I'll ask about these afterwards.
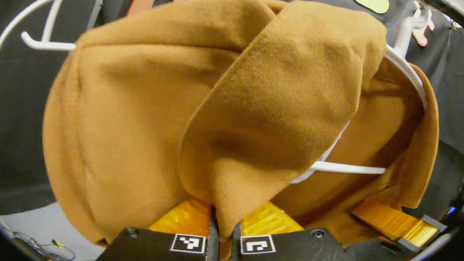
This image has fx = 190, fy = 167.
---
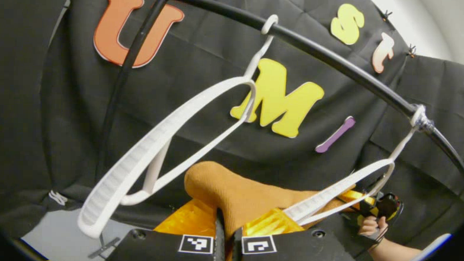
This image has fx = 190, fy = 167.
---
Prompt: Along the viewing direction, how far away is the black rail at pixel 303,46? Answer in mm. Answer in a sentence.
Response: The black rail at pixel 303,46 is at a depth of 169 millimeters.

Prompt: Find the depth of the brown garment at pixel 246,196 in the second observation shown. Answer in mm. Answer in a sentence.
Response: In camera coordinates, the brown garment at pixel 246,196 in the second observation shown has a depth of 114 millimeters.

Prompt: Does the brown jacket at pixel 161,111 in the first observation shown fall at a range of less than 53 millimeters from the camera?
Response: nope

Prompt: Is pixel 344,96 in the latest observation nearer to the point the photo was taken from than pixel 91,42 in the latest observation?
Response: nope

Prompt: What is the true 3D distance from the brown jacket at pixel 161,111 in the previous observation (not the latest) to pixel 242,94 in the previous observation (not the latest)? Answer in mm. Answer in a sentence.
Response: The straight-line distance between the brown jacket at pixel 161,111 in the previous observation (not the latest) and pixel 242,94 in the previous observation (not the latest) is 49 millimeters.

